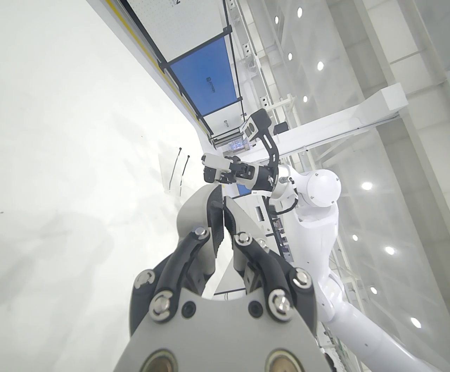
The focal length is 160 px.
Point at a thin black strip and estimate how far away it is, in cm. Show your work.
Pixel: (227, 30)
Opposite edges: (170, 65), (231, 27)
Span in the image = √((231 − 170)² + (65 − 27)²) = 72 px
True span ≈ 84.3 cm
Depth = focal length × true span / span in the image = 160 × 84.3 / 72 = 187.3 cm
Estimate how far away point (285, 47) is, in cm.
434.5
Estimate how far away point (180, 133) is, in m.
0.506
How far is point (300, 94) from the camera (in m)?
4.414
